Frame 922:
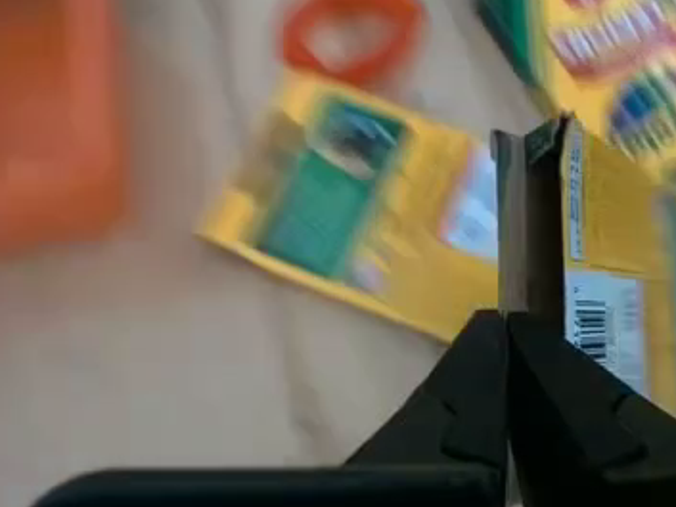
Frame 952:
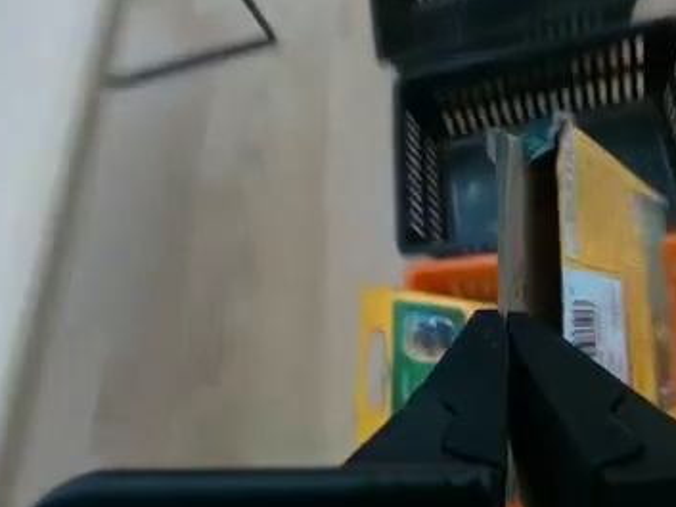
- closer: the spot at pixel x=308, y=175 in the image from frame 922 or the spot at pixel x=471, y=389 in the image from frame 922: spot at pixel x=471, y=389 in the image from frame 922
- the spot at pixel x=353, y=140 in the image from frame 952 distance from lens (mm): 400
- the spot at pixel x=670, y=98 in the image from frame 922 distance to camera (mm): 207
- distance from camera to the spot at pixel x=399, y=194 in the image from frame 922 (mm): 206
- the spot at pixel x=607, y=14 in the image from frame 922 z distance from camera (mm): 220
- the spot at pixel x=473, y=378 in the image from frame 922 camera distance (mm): 78
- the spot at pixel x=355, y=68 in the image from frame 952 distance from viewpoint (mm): 427
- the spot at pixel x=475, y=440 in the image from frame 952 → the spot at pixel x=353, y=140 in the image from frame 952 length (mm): 350
